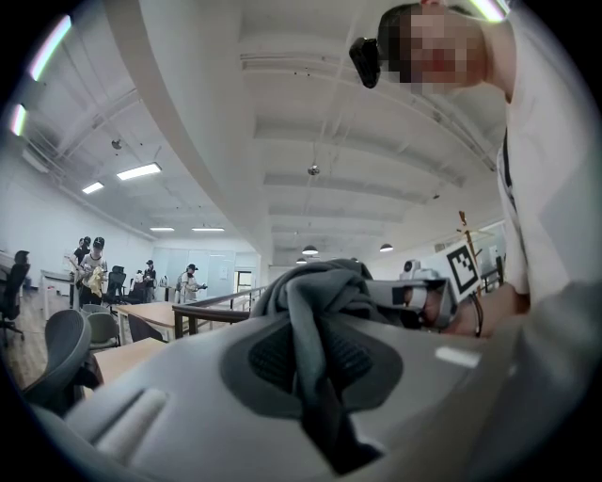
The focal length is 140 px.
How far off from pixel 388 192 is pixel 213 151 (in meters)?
4.555

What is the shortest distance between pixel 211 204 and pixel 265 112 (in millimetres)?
3666

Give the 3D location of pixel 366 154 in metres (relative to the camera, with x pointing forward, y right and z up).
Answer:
(2.677, 1.367, 1.871)

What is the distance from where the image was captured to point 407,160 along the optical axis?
100.12 inches

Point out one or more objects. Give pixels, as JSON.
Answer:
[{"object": "garment", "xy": [314, 311]}]

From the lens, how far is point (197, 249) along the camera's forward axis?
185.19 inches

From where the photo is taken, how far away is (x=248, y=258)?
17.406 feet

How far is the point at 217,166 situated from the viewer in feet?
4.105

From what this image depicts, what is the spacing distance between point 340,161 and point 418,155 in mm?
1843

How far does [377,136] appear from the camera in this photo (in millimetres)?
2166

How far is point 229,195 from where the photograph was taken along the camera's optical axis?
165.9 centimetres

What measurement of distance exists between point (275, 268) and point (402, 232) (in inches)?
225.65

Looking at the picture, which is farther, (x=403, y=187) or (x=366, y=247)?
(x=366, y=247)

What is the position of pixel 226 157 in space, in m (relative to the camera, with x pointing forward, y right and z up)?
(1.389, -0.892, 0.960)

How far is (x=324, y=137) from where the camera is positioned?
227.0cm

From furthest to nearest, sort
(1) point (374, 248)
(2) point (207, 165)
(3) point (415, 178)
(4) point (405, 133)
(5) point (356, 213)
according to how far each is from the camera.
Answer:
(1) point (374, 248)
(5) point (356, 213)
(3) point (415, 178)
(4) point (405, 133)
(2) point (207, 165)

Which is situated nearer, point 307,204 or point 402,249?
point 307,204

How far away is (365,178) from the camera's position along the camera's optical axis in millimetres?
3487
